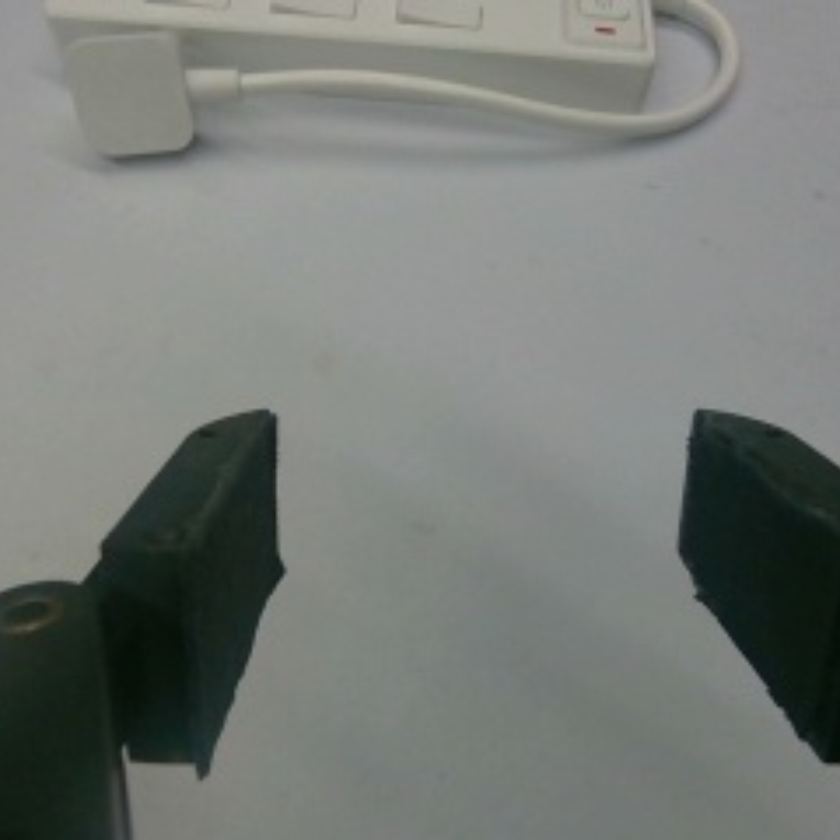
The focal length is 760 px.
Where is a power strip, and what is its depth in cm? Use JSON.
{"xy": [551, 54], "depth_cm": 26.0}
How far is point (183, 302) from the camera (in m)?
0.233
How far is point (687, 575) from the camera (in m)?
0.198
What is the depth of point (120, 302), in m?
0.232
